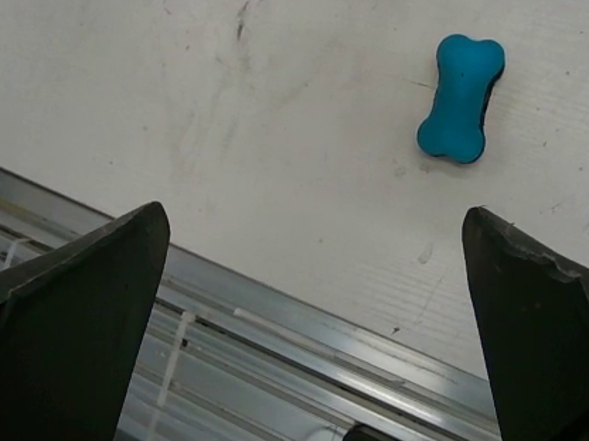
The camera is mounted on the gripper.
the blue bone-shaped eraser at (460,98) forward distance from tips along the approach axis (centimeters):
14.8
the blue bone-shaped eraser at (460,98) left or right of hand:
right
